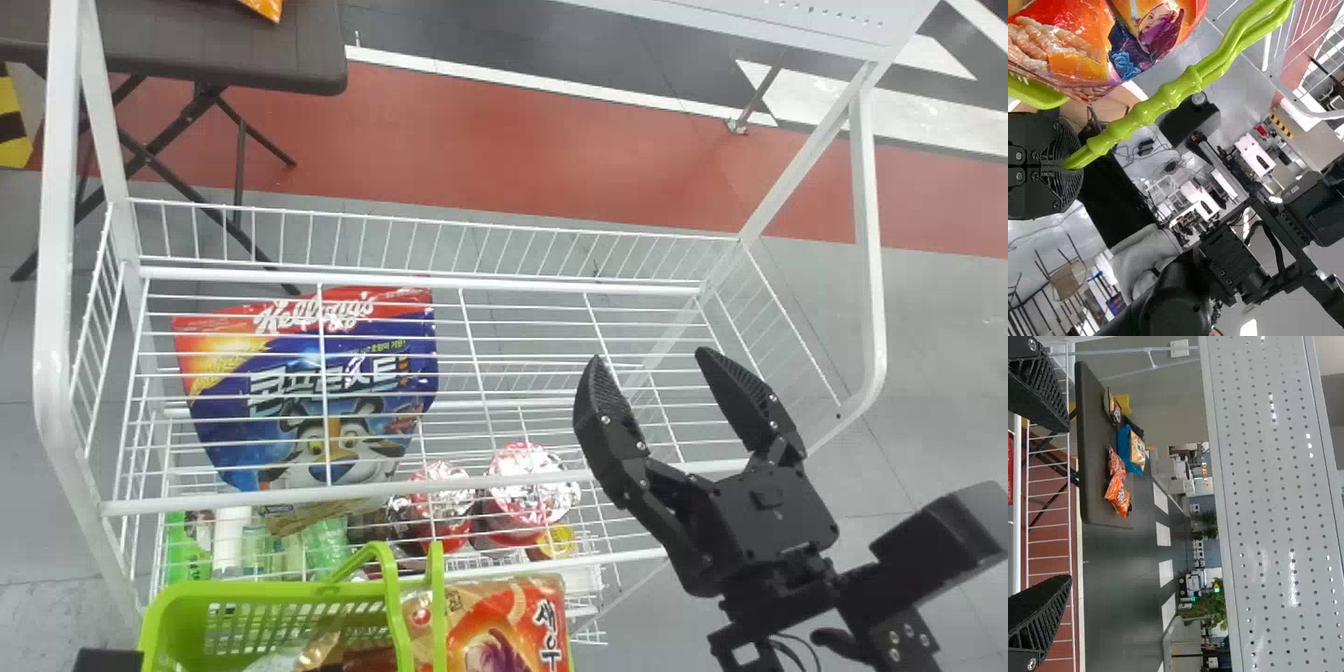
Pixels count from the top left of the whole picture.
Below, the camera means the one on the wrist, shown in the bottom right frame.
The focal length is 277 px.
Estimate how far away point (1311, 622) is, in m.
0.40
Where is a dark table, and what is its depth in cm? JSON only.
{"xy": [1094, 483], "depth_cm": 124.0}
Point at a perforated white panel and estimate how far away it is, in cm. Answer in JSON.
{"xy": [1276, 512], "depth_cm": 42.5}
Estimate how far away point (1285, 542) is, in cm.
41.7
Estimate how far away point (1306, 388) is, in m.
0.45
